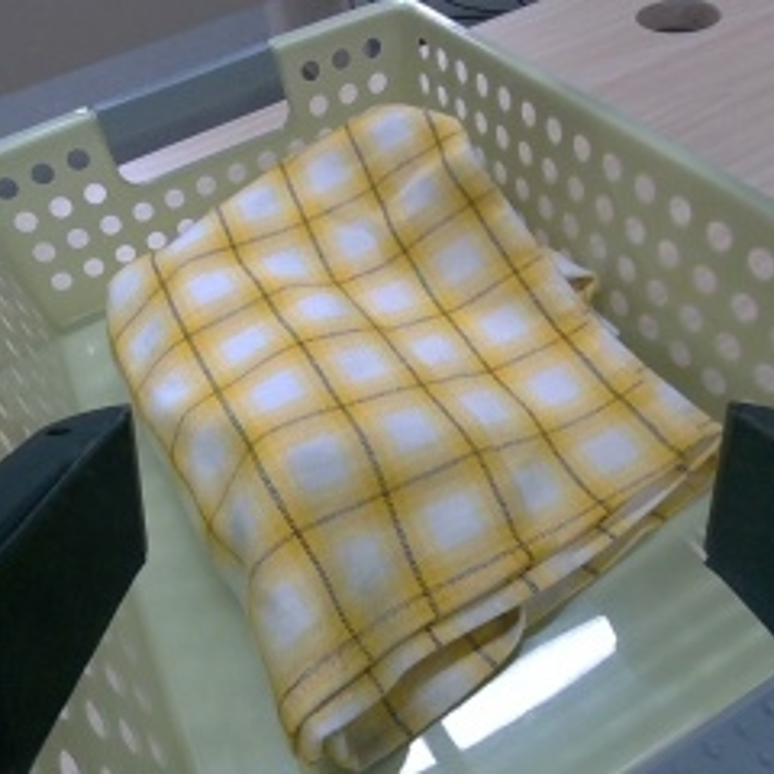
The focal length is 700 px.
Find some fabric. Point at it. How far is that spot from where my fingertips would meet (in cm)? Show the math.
Where the fingertips would meet: pixel (430, 433), depth: about 11.4 cm
Fabric: pixel (424, 440), depth: about 20.1 cm
Ahead = object depth - fingertip depth = 20.1 - 11.4 = 8.7 cm
Right of the fingertips: about 0.6 cm
Down from the fingertips: about 0.8 cm
Distance = sqrt(ahead^2 + right^2 + down^2) = sqrt(8.7^2 + 0.6^2 + 0.8^2) = 8.8 cm
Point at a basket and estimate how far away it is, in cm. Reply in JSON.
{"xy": [756, 311], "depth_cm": 19.5}
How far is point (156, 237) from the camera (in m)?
0.315
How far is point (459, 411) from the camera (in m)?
0.214
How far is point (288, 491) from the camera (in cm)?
18.3
